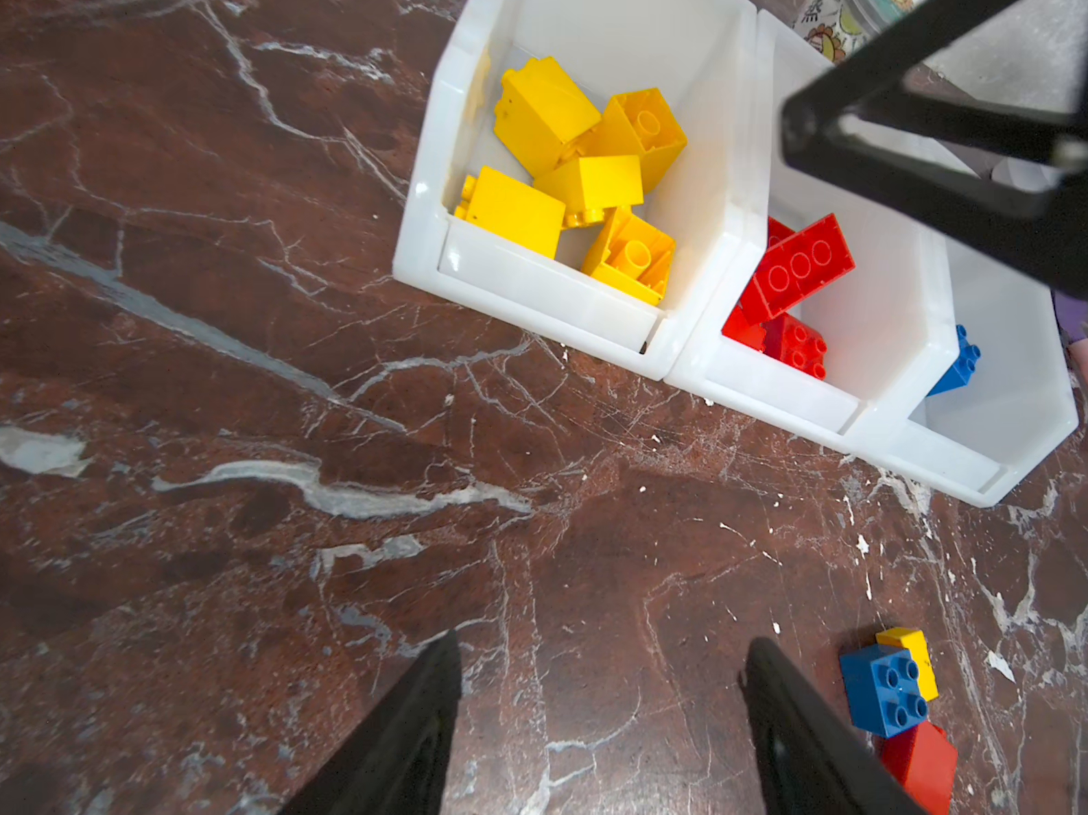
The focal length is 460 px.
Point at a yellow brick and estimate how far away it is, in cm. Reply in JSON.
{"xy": [547, 110], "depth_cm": 21.8}
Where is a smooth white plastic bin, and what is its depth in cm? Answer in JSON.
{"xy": [629, 42], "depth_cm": 25.0}
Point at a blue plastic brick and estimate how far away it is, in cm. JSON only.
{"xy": [881, 673], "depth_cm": 23.0}
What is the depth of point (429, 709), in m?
0.080
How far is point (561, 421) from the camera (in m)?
0.216
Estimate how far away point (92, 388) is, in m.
0.149
